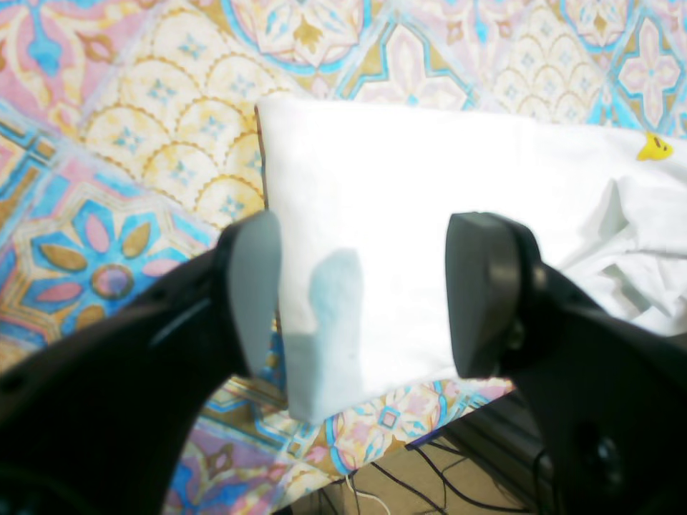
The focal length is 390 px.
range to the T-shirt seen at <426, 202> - 25cm.
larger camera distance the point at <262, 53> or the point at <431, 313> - The point at <431, 313>.
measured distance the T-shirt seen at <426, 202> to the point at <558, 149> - 12cm.
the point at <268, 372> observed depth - 23cm.
